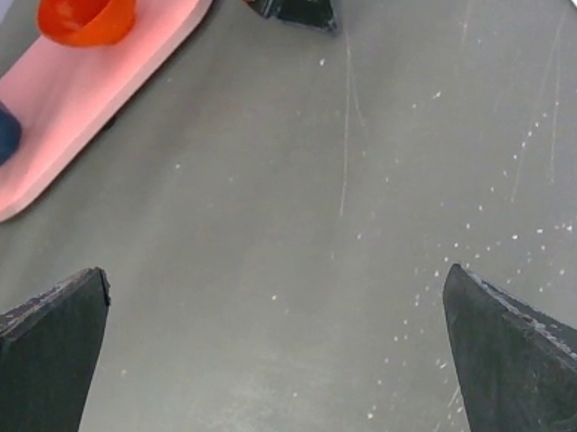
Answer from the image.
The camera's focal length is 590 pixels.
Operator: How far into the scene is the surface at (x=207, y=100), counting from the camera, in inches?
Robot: 21.7 inches.
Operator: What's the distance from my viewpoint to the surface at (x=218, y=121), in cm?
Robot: Looks like 53.4 centimetres.
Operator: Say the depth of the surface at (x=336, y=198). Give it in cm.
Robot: I'd say 45.0 centimetres.
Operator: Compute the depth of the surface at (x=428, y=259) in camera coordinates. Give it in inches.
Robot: About 15.7 inches.
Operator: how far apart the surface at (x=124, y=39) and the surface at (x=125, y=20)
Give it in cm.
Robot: Straight line: 2.8 centimetres.
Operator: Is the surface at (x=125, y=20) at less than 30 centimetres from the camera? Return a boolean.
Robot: False
